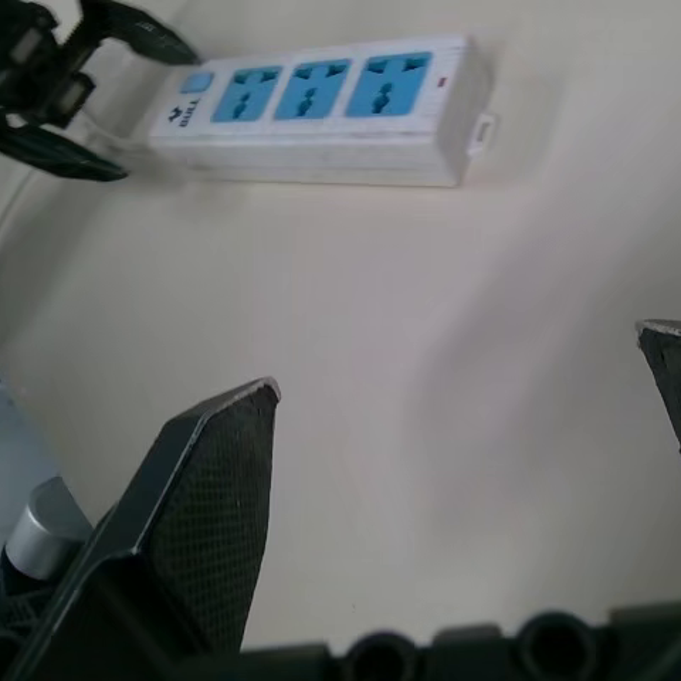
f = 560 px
Operator: Set the gripper width for the white charger: how wide is it? No need to be exact.
Robot: 6 cm.
Operator: Tell me the distance from the camera to the white charger. No need to be exact.
Robot: 23 cm.
